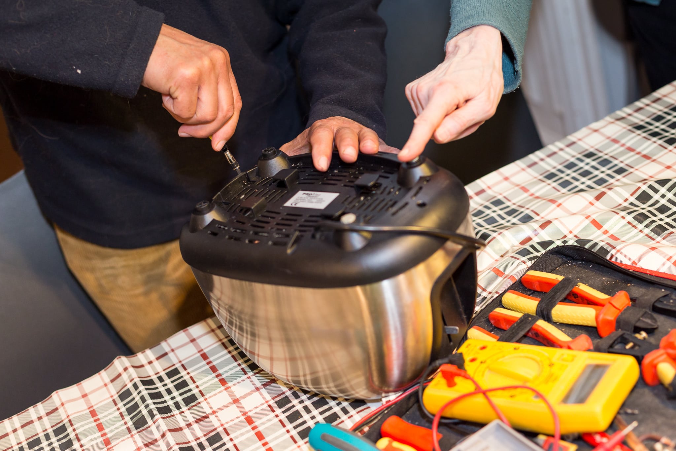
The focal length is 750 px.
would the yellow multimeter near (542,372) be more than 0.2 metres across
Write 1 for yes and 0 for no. 0
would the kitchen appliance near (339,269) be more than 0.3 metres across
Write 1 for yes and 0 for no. 0
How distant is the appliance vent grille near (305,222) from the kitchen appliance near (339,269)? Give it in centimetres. about 7 centimetres
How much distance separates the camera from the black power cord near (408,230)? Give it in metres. about 0.60 metres
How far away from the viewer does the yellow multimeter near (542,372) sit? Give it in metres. about 0.63 metres
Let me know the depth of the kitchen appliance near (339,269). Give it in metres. about 0.60 metres
